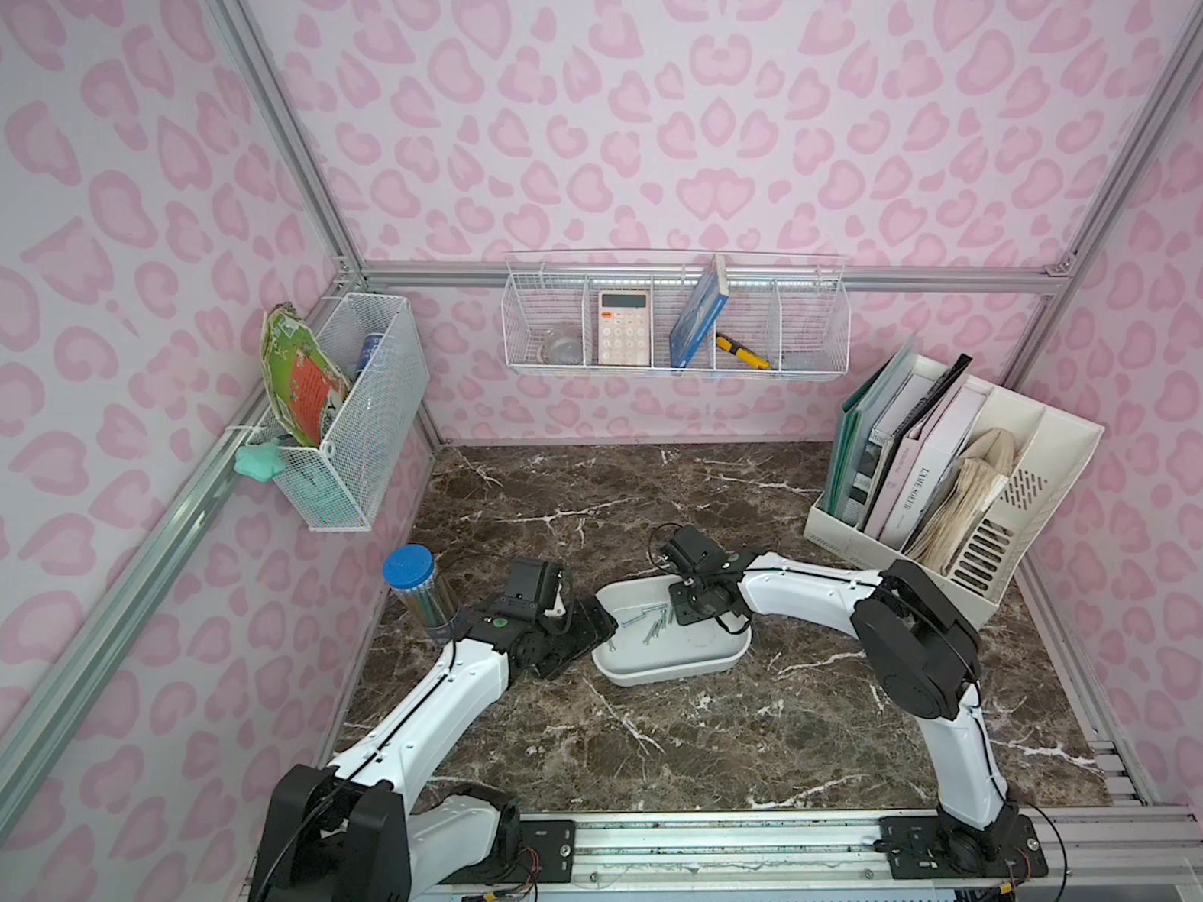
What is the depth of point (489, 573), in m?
1.03
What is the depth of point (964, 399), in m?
0.93
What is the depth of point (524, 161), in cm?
85.2
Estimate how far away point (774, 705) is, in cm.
87.4
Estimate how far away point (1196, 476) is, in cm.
77.5
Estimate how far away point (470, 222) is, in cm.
92.0
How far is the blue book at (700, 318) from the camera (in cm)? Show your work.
Edge pixels: (673, 368), (726, 268)
Actual span ≈ 18.6 cm
Span in the image = √((726 - 673)² + (368 - 268)²) = 113 px
Focal length ≈ 570 px
Depth = focal length × actual span / span in the image = 570 × 18.6 / 113 = 93.8 cm
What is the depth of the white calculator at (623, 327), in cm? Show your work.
Edge pixels: (623, 289), (623, 365)
Actual span ≈ 12.7 cm
Span in the image = 365 - 289 = 76 px
Depth = focal length × actual span / span in the image = 570 × 12.7 / 76 = 95.2 cm
